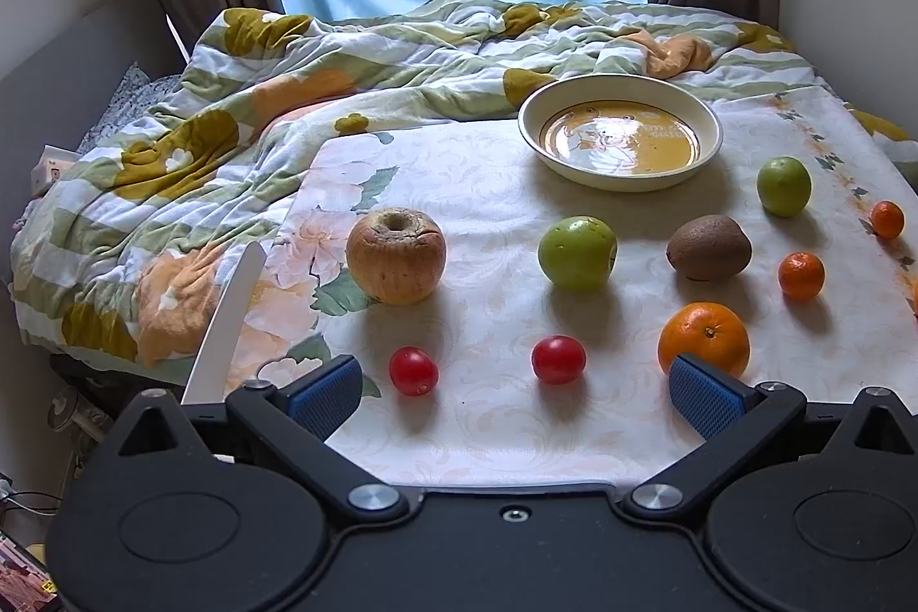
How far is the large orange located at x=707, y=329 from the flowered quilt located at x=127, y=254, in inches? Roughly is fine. 37 inches
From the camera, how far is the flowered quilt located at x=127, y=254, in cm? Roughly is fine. 68 centimeters
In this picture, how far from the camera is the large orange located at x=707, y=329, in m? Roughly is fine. 0.26 meters
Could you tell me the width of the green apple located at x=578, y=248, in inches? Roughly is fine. 2 inches
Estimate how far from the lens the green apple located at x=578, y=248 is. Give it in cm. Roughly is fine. 32 centimeters
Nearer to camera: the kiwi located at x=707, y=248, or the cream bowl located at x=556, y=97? the kiwi
